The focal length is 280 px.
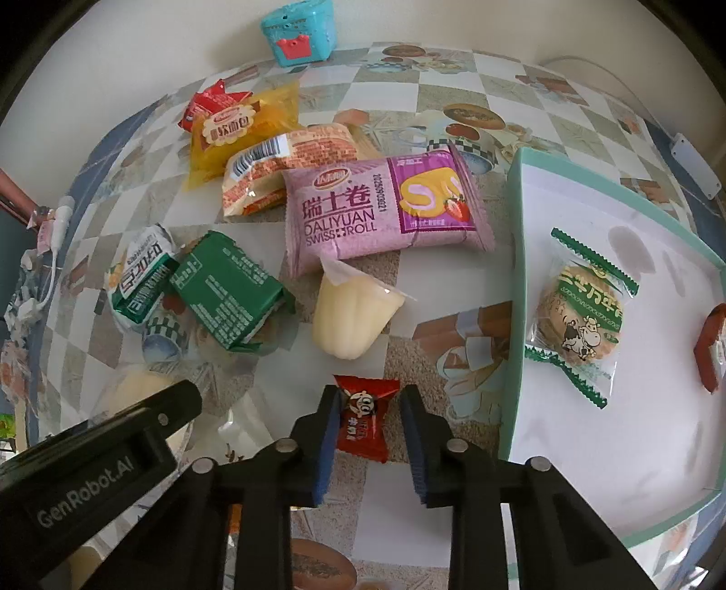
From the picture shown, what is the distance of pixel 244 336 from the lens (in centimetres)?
12.1

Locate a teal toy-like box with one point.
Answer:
(297, 30)

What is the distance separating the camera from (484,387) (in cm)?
12.7

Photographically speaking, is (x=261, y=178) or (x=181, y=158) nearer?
(x=261, y=178)

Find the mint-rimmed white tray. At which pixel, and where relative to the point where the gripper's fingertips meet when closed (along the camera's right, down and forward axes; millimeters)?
[517, 191], offset (80, -106, -6)

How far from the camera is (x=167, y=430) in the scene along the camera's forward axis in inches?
3.38

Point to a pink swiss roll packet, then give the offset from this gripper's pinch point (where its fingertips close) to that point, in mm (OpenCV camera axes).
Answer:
[381,213], offset (5, -85, -9)

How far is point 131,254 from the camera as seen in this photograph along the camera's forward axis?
0.142 metres

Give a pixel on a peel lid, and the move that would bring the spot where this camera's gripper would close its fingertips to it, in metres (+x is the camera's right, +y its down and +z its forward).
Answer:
(342,272), offset (-0.011, -0.054, -0.026)

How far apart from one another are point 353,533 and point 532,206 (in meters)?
0.217

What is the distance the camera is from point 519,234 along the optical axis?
0.390ft

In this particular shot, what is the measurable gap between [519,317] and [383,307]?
61mm

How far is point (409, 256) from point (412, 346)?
50 mm

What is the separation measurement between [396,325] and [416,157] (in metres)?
0.086

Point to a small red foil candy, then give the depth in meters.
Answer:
[365, 417], 0.113 meters

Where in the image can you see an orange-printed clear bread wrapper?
(282, 167)

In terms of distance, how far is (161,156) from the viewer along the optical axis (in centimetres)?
21.5

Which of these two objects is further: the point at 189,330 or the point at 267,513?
the point at 189,330

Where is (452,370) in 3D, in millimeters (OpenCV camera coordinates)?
(41, 25, 131)

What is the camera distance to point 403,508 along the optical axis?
11.5 centimetres

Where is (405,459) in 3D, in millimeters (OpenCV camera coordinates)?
(18, 67, 122)

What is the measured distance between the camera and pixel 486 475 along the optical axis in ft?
0.199
